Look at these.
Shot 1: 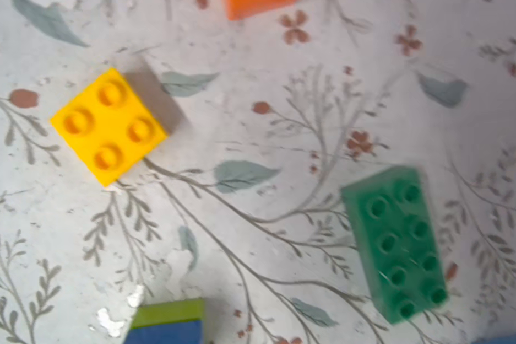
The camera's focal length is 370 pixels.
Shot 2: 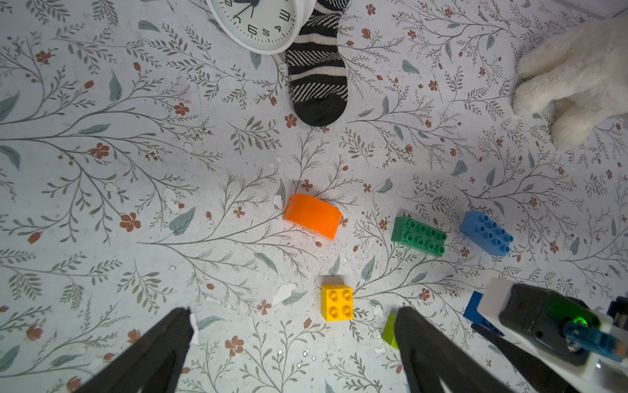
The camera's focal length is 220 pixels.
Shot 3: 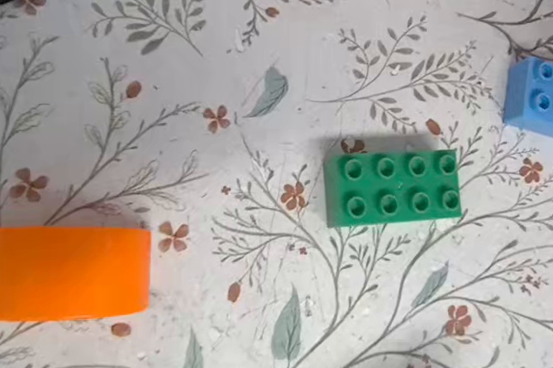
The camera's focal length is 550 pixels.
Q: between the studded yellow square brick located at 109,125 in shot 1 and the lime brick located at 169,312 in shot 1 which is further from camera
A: Probably the lime brick.
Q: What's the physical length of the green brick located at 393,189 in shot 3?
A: It's about 6.5 cm long.
